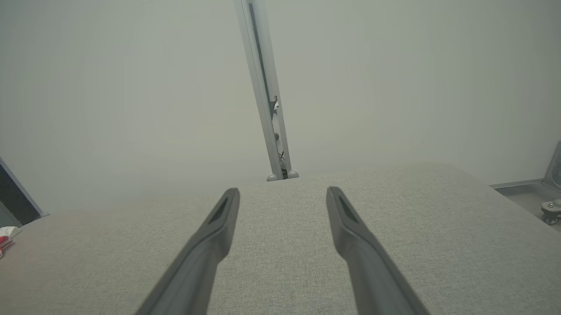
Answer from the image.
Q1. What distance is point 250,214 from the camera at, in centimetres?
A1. Around 37.0 cm

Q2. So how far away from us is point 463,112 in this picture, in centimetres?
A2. Around 64.1 cm

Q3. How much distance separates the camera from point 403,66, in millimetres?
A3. Around 604 mm

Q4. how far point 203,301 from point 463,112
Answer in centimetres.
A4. Around 84.9 cm

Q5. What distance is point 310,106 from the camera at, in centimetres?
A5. Around 67.6 cm

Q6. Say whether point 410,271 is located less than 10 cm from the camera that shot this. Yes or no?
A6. No

